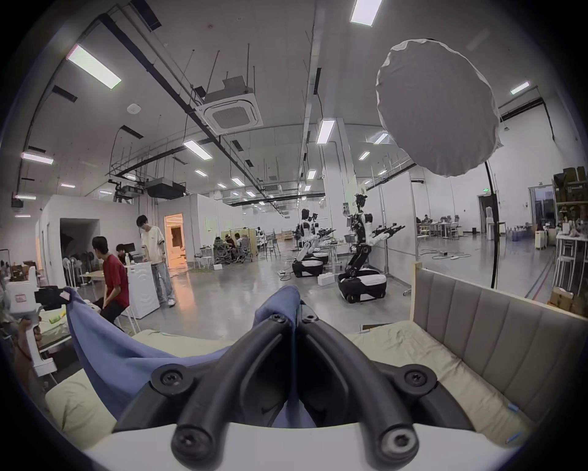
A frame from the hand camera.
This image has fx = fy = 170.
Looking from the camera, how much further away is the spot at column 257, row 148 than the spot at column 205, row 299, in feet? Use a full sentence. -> From the viewpoint, the spot at column 257, row 148 is farther than the spot at column 205, row 299 by approximately 13.5 ft.
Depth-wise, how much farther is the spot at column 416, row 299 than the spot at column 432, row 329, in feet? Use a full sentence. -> Taking the spot at column 432, row 329 as the reference, the spot at column 416, row 299 is farther away by 0.6 ft.
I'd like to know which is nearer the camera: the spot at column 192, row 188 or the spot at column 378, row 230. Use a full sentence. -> In the comparison between the spot at column 192, row 188 and the spot at column 378, row 230, the closer to the camera is the spot at column 378, row 230.
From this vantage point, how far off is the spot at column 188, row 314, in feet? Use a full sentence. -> The depth of the spot at column 188, row 314 is 7.5 ft.
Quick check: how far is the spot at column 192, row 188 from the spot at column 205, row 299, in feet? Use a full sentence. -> From the spot at column 192, row 188 to the spot at column 205, row 299 it is 22.6 ft.
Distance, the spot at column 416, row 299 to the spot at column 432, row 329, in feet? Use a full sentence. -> In the real scene, the spot at column 416, row 299 and the spot at column 432, row 329 are separated by 0.7 ft, point to point.
